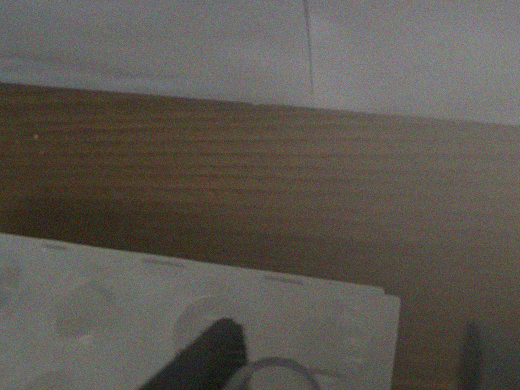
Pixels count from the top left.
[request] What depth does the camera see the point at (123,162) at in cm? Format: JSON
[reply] {"answer_cm": 28.5}
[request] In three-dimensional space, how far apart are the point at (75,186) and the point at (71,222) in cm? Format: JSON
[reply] {"answer_cm": 2.2}
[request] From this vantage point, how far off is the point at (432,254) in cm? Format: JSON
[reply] {"answer_cm": 22.6}
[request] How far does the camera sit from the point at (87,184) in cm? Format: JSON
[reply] {"answer_cm": 28.1}
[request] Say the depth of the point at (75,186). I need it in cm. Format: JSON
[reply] {"answer_cm": 28.2}
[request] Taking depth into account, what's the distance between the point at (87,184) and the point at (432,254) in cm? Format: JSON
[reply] {"answer_cm": 17.7}
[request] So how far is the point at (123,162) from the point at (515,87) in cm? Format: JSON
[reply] {"answer_cm": 20.5}
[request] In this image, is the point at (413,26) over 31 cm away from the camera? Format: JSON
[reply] {"answer": false}
